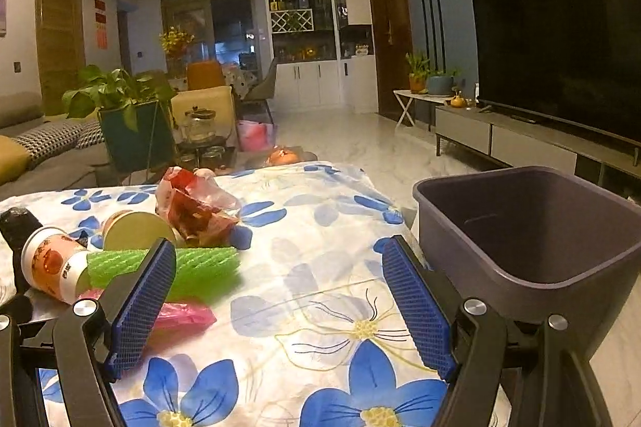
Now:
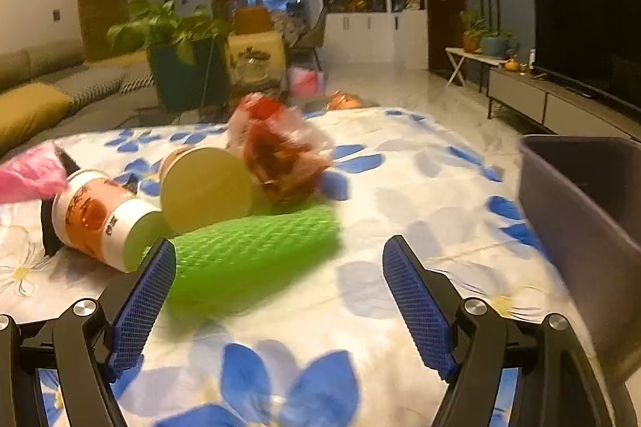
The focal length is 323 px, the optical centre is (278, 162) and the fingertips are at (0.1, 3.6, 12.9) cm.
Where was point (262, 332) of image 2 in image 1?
[175, 348]
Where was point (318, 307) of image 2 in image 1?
[215, 330]
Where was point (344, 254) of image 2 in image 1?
[239, 290]
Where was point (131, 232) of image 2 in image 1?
[80, 277]
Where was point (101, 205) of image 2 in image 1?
[58, 255]
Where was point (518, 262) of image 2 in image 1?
[389, 293]
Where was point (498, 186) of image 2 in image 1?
[395, 228]
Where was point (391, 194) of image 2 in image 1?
[285, 242]
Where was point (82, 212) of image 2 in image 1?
[44, 260]
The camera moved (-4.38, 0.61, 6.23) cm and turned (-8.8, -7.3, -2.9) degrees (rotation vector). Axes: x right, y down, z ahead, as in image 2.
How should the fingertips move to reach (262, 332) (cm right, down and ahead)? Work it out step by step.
Same point in image 1: (175, 348)
Lens distortion: too large to triangulate
Estimated depth ≈ 15.6 cm
Right of the camera ≈ -0.9 cm
Down from the camera ≈ 9.2 cm
Offset = (right, down, depth) − fingertips = (-0.9, 9.2, 15.6) − (0.1, 3.6, 12.9) = (-1.0, 5.6, 2.7) cm
Between the fingers? no
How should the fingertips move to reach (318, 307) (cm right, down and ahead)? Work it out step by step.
Same point in image 1: (215, 330)
Lens distortion: too large to triangulate
Estimated depth ≈ 16.0 cm
Right of the camera ≈ 2.1 cm
Down from the camera ≈ 7.8 cm
Offset = (right, down, depth) − fingertips = (2.1, 7.8, 16.0) − (0.1, 3.6, 12.9) = (2.0, 4.2, 3.1) cm
Between the fingers? no
